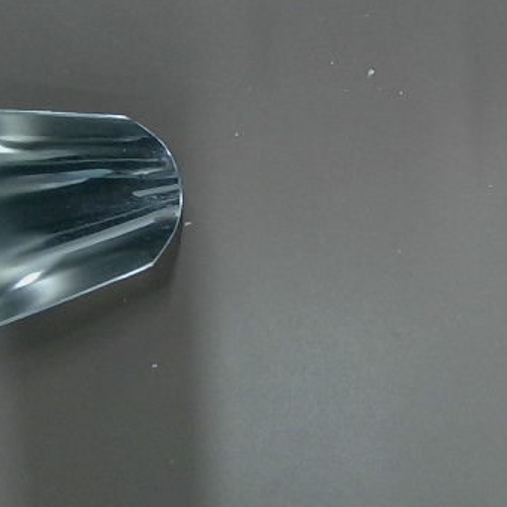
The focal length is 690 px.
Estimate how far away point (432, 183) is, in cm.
33.4
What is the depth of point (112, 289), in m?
0.331
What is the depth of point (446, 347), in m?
0.340
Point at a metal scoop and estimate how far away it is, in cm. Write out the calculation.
Location: (12, 213)
Opposite edges: (28, 112), (28, 314)
Size in pixels = 314 - 112 = 202 px
Physical size ≈ 9.1 cm
Depth = focal length · physical size / size in pixels = 690 · 9.1 / 202 = 31.1 cm
